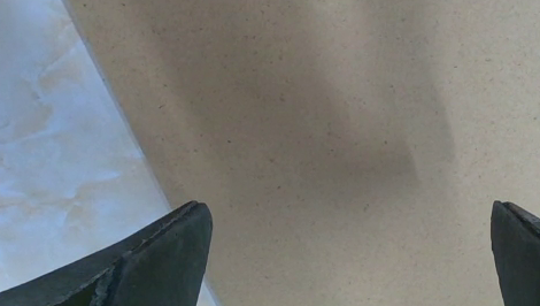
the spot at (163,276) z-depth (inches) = 5
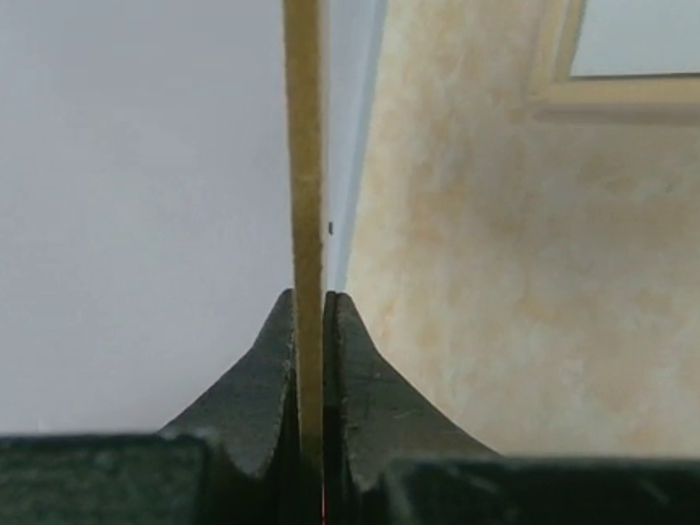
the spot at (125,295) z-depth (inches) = 23
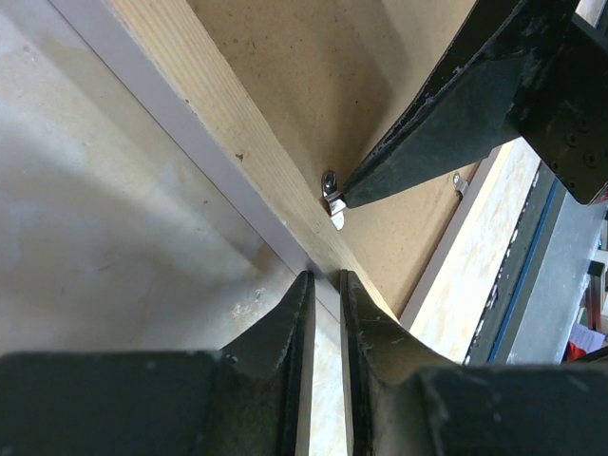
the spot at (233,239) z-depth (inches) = 5
